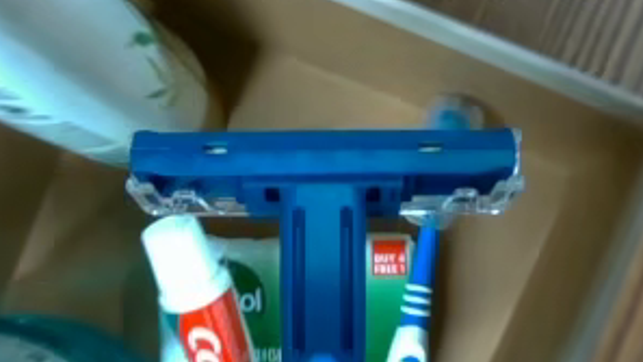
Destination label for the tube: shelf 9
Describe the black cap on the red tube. The cap on the red tube is white, not black.
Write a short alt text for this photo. A blue gripper hovers over a box holding toiletries, including a toothbrush, a red tube and a green packet.
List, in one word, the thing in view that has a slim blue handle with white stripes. Toothbrush
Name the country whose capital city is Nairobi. Nairobi is the capital of Kenya.
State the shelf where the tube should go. Shelf 9
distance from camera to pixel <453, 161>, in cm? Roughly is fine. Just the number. 9
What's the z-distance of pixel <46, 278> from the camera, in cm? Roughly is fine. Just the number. 27
